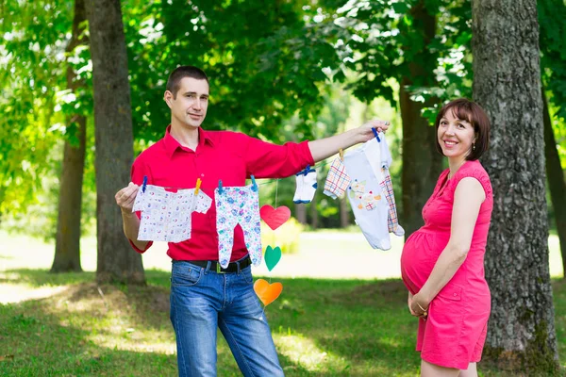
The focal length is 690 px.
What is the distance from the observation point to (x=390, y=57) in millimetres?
9766

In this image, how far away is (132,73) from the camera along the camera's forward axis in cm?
1112

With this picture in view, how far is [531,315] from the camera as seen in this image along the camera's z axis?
5555mm

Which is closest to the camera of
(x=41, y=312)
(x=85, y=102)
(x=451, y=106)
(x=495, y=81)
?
(x=451, y=106)

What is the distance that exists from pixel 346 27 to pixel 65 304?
193 inches

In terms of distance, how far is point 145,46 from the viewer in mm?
11781

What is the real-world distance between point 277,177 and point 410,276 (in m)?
0.91

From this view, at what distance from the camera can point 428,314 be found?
11.2 feet

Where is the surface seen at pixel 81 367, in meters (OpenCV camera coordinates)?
(-1.73, 1.54, 5.92)

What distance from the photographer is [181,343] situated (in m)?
3.50

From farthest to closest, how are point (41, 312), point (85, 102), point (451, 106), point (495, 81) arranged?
point (85, 102)
point (41, 312)
point (495, 81)
point (451, 106)

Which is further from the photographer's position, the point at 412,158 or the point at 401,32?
the point at 412,158

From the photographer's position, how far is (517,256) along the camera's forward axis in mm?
5574

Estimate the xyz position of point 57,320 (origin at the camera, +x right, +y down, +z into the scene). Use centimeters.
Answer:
(-252, 148, 769)

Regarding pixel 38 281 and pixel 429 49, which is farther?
pixel 38 281

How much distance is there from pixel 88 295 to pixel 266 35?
5.19 metres

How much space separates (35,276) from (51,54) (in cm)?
434

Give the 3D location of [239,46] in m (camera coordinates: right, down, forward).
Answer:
(-0.76, -2.47, 11.98)

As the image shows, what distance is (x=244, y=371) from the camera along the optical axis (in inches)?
142

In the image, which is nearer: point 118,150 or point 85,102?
point 118,150

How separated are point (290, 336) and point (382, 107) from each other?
26.3 meters

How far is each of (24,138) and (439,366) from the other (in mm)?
12600

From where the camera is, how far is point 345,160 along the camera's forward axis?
413 cm
